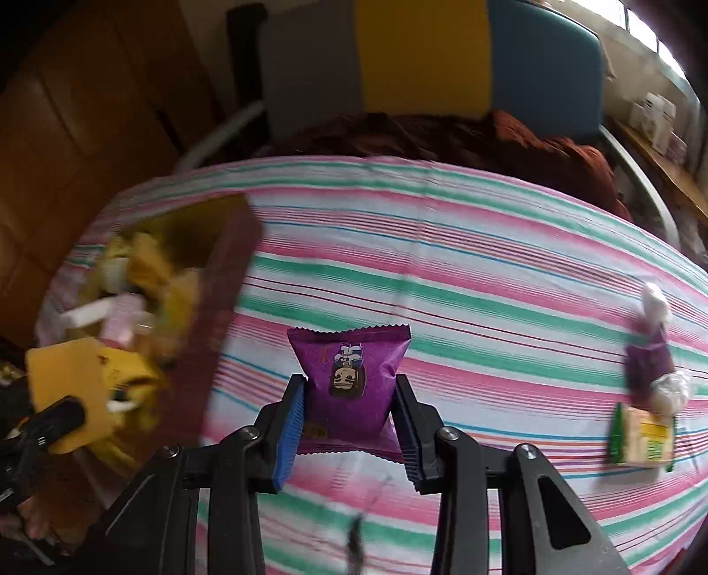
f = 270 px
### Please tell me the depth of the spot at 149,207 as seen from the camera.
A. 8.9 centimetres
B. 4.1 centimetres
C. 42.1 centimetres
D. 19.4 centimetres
C

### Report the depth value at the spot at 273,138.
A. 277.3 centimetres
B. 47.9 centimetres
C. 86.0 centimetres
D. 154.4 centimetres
C

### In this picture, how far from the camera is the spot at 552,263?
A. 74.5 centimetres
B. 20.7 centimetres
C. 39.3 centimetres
B

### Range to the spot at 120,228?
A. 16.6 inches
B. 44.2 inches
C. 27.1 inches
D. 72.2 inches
A

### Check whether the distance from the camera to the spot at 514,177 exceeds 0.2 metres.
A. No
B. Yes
B

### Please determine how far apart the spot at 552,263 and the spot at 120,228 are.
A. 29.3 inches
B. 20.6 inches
A

